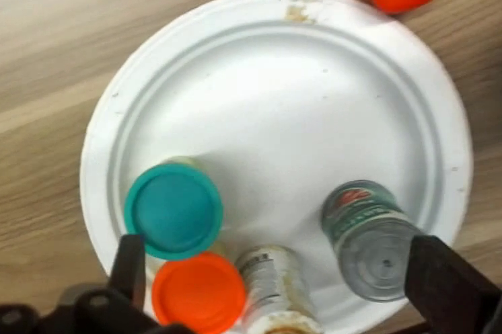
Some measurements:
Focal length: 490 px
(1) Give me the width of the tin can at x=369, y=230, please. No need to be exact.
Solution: 4 cm
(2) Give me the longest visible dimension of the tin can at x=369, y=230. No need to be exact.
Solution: 7 cm
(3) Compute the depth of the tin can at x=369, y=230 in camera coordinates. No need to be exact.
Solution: 24 cm
